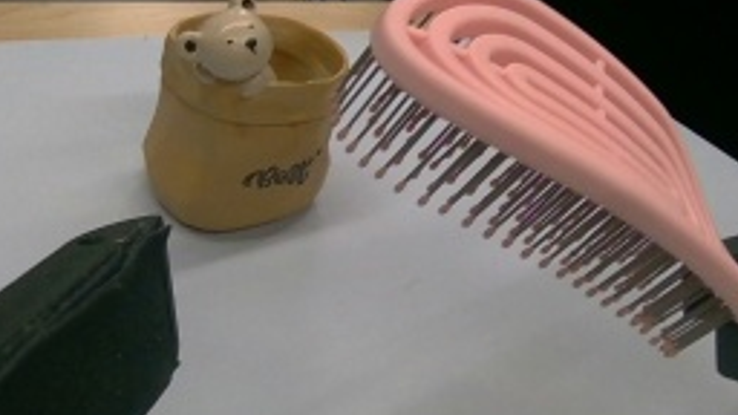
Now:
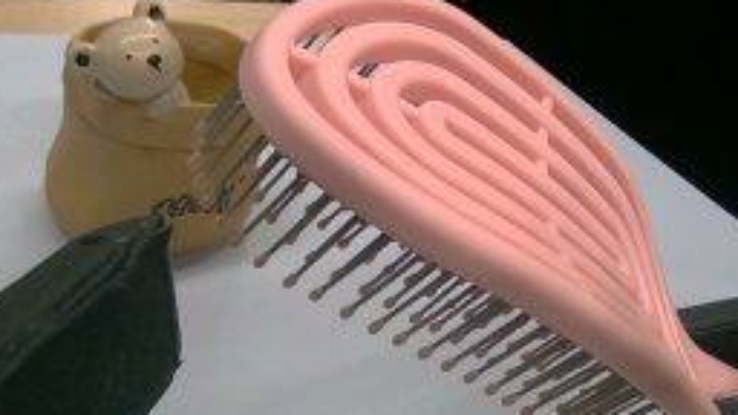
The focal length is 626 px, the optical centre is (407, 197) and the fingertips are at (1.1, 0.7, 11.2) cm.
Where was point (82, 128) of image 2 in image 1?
[182, 110]
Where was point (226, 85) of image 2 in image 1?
[296, 70]
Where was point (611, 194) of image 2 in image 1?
[657, 135]
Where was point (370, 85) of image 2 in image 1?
[468, 52]
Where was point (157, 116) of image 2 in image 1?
[250, 95]
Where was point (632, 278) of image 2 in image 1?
[680, 200]
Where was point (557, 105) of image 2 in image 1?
[608, 65]
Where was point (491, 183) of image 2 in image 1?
[568, 122]
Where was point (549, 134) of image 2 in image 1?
[603, 88]
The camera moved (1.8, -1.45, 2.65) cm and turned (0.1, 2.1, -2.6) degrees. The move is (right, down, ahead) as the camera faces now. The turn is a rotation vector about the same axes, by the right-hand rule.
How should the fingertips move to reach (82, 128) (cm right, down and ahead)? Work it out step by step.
Same point in image 1: (182, 110)
Lens distortion: small
With the camera's turn undone = (182, 110) rotated by (-0.1, -2.1, 2.6) degrees = (160, 99)
Shift in x = 160 - 82 = 78 px
Pixels from centre = 160 - 407 = -247 px
Depth = (focal length * move right - pixels from centre * move ahead) / shift = (626 * 1.8 - (-247) * 2.65) / 78 = (1126.8 - (-654.55)) / 78 = 1781.35 / 78 = 22.8 cm
Right of the camera = (x - centre x) * depth / focal length = (82 - 407) * 22.8 / 626 = -11.8 cm
Down from the camera = (y - centre y) * depth / focal length = (128 - 197) * 22.8 / 626 = -2.5 cm
From the fingertips = (right, down, depth) - fingertips = (-11.8, -2.5, 22.8) - (1.1, 0.7, 11.2) = (-12.9, -3.2, 11.6) cm
Between the fingers? no
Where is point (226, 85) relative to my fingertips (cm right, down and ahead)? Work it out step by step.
Same point in image 1: (296, 70)
Lens distortion: small
With the camera's turn undone = (296, 70) rotated by (-0.1, -2.1, 2.6) degrees = (278, 65)
Shift in x = 278 - 226 = 52 px
Pixels from centre = 278 - 407 = -129 px
Depth = (focal length * move right - pixels from centre * move ahead) / shift = (626 * 1.8 - (-129) * 2.65) / 52 = (1126.8 - (-341.85)) / 52 = 1468.65 / 52 = 28.2 cm
Right of the camera = (x - centre x) * depth / focal length = (226 - 407) * 28.2 / 626 = -8.2 cm
Down from the camera = (y - centre y) * depth / focal length = (85 - 197) * 28.2 / 626 = -5.0 cm
From the fingertips = (right, down, depth) - fingertips = (-8.2, -5.0, 28.2) - (1.1, 0.7, 11.2) = (-9.3, -5.7, 17.0) cm
Between the fingers? no
